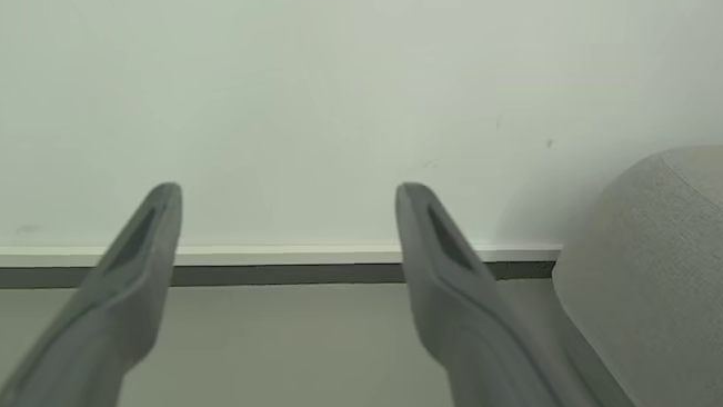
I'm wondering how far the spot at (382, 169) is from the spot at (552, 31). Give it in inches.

10.2

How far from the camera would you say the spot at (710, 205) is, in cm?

57.8

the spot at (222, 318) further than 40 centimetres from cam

Yep.

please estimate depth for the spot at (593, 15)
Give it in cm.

66.6

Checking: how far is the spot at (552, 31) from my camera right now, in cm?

66.5

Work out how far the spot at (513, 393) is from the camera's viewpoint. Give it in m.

0.083

